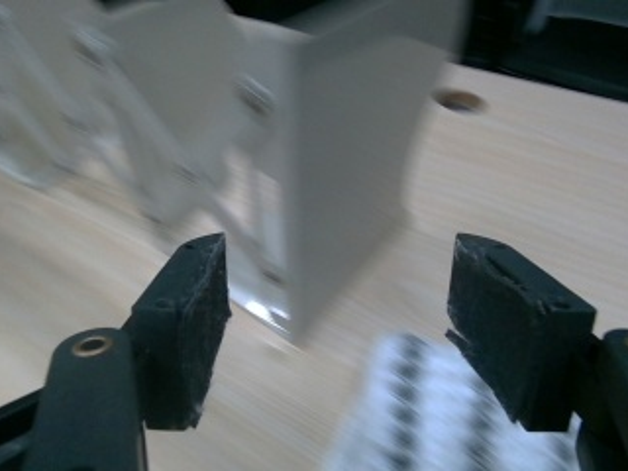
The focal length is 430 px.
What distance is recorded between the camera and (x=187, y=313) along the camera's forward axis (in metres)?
0.069

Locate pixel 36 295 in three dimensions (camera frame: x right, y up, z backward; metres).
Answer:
(-0.177, -0.038, -0.265)

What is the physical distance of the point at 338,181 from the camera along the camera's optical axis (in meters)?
0.194

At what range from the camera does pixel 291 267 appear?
19.4cm

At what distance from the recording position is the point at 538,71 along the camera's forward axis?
3.272 ft

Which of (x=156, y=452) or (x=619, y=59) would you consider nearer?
(x=156, y=452)

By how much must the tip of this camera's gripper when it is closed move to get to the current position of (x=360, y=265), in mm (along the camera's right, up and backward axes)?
(24, -13, -167)

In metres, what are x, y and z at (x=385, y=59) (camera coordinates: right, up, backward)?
(0.030, 0.074, -0.180)

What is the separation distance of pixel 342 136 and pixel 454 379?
0.414ft

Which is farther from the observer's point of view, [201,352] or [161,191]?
[161,191]

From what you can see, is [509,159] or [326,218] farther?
[509,159]

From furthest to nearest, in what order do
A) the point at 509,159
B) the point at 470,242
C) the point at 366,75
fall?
1. the point at 509,159
2. the point at 366,75
3. the point at 470,242

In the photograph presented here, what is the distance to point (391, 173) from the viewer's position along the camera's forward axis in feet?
0.834

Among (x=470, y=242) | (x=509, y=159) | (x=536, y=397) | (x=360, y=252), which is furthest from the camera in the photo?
(x=509, y=159)

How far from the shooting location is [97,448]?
45 millimetres

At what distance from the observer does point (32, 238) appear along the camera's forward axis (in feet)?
0.983

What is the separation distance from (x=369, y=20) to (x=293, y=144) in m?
0.054

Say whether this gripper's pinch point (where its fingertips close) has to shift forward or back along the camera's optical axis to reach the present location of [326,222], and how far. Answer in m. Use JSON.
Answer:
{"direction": "forward", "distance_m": 0.089}

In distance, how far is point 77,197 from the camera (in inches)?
13.09

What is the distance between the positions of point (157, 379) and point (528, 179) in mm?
357

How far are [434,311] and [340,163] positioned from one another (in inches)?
4.82

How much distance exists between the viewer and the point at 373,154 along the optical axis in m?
0.215

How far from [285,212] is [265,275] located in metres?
0.053

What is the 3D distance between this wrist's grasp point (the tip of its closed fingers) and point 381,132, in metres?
0.117

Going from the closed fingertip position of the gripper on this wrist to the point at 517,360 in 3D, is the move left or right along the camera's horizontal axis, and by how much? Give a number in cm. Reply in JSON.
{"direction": "right", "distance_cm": 3.0}

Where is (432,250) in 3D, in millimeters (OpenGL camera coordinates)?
(82, -10, -296)

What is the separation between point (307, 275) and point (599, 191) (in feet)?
0.902
